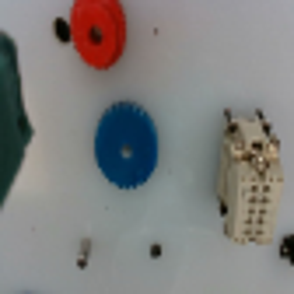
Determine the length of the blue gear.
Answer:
Somewhere around 8.5 cm.
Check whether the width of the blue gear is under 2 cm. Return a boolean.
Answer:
false
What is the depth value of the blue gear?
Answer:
About 25.4 cm.
